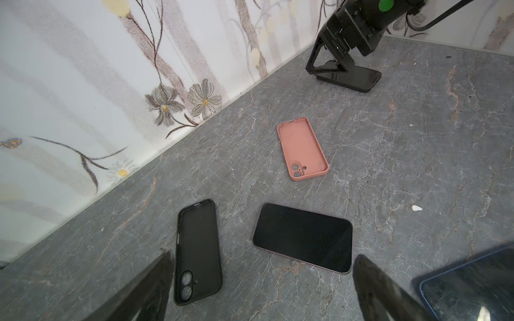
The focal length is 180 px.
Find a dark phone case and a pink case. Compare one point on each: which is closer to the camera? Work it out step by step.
Dark phone case: at (199, 260), depth ≈ 29.7 cm
Pink case: at (306, 161), depth ≈ 35.6 cm
Compare the depths: 29.7 < 35.6
Answer: dark phone case
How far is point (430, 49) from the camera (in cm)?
46.1
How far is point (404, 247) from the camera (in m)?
0.24
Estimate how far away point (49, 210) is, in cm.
42.6
